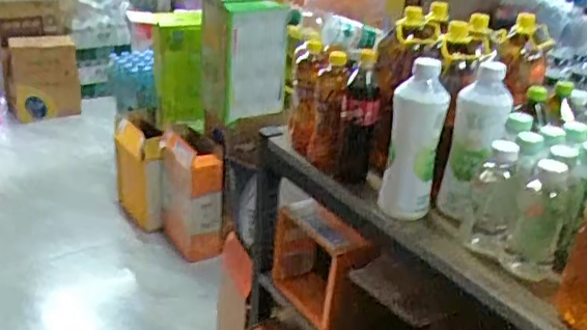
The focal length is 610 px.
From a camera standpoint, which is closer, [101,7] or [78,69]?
[101,7]

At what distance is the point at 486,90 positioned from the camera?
3.365 ft

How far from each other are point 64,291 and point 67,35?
3.002 feet

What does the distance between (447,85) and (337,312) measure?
1.639ft

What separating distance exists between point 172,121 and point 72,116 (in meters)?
0.87

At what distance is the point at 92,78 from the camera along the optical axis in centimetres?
255.7

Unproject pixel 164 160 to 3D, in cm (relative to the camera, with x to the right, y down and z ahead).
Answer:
(-45.6, -1.6, 215.9)

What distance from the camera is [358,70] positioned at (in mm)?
1225

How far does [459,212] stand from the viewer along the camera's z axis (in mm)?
1020

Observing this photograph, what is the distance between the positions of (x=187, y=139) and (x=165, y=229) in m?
0.50

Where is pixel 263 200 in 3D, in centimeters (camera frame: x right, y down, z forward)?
(-8.4, 10.1, 172.9)

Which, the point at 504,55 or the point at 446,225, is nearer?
the point at 446,225

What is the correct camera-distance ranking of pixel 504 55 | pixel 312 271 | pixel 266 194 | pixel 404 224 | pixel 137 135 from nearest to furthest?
pixel 404 224 → pixel 504 55 → pixel 312 271 → pixel 266 194 → pixel 137 135

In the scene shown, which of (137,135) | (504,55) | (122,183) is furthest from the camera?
(122,183)

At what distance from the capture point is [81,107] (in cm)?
265.9

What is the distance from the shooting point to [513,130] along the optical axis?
1084 millimetres

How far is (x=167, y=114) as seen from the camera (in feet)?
7.18

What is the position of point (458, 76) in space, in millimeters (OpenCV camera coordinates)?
(303, -163, 1122)

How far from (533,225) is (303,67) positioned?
524 mm

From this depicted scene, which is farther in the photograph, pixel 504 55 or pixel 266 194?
pixel 266 194

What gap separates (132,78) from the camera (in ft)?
7.85

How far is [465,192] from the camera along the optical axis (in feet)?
3.33

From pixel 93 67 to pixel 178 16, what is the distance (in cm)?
65.8
